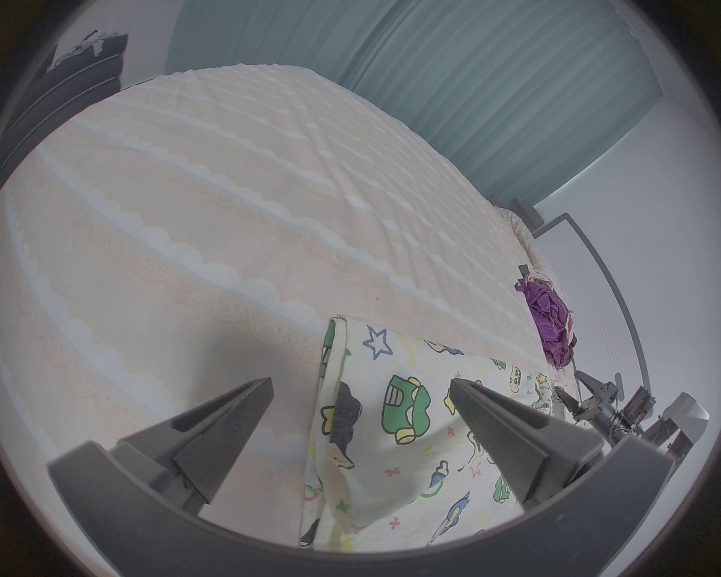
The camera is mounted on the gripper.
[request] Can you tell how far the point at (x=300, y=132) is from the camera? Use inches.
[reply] 9.4 in.
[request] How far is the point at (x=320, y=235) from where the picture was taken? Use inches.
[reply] 6.5 in.
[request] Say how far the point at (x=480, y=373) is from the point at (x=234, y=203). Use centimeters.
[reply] 29.3 cm.
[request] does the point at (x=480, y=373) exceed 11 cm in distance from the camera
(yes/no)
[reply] Yes.
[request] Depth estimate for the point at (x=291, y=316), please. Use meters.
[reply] 0.121 m.
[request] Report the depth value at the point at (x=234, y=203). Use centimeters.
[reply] 13.4 cm.
